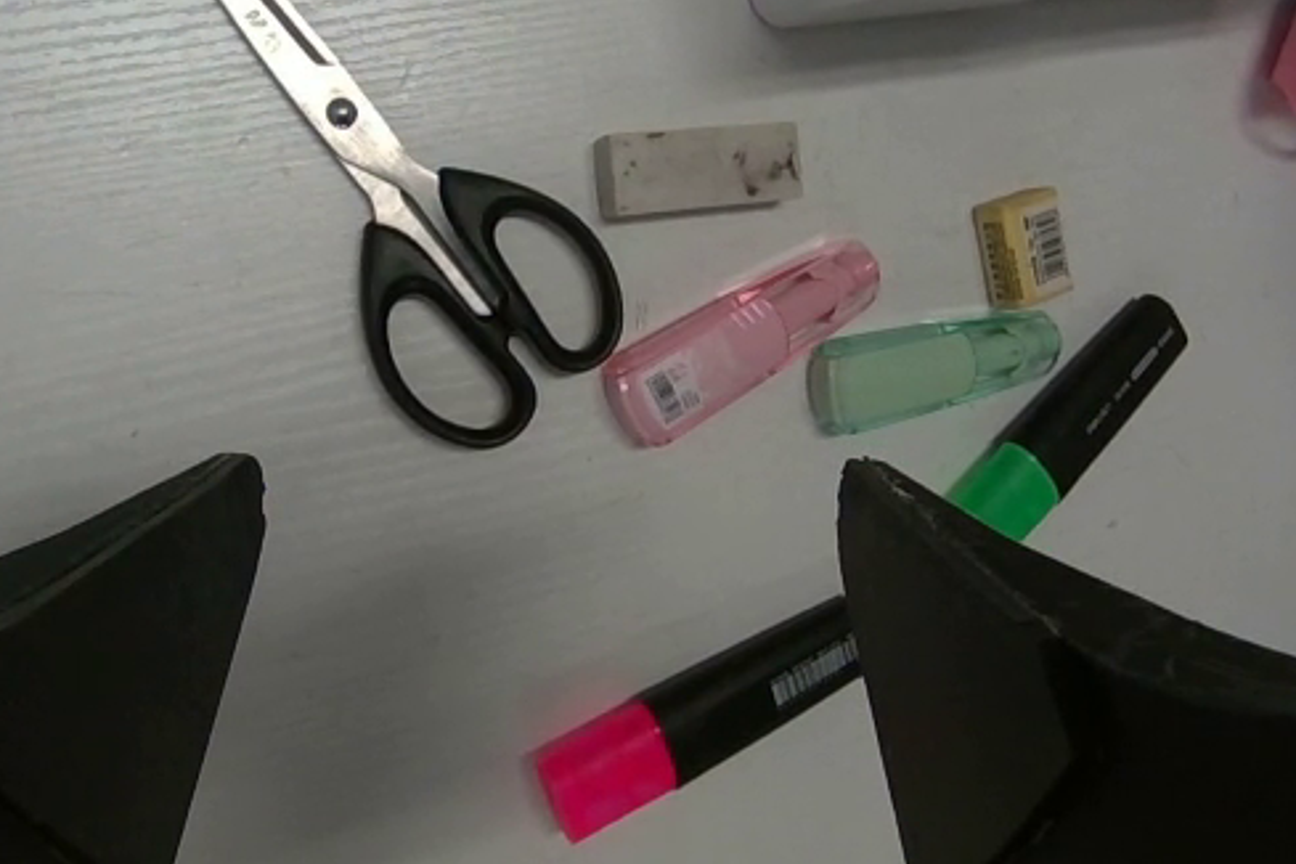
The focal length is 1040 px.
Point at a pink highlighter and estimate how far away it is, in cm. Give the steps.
Position in the image: (711, 356)
Opposite edges: (722, 294), (768, 378)
Size in the image = sqrt((768 - 722)^2 + (378 - 294)^2) = 96 px
Physical size: about 2.5 cm
Depth = focal length * physical size / size in the image = 1040 * 2.5 / 96 = 27.1 cm
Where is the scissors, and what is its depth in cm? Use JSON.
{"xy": [428, 247], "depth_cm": 25.2}
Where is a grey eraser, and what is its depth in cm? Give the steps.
Position in the image: (716, 168)
Opposite edges: (695, 128), (701, 210)
Size in the image = sqrt((701 - 695)^2 + (210 - 128)^2) = 82 px
Physical size: about 2.1 cm
Depth = focal length * physical size / size in the image = 1040 * 2.1 / 82 = 26.6 cm
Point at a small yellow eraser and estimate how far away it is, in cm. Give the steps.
Position in the image: (1021, 247)
Opposite edges: (1012, 194), (1033, 304)
Size in the image = sqrt((1033 - 1012)^2 + (304 - 194)^2) = 112 px
Physical size: about 3.3 cm
Depth = focal length * physical size / size in the image = 1040 * 3.3 / 112 = 30.6 cm
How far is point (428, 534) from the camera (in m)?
0.263
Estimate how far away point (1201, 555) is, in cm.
36.3
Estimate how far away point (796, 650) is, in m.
0.292
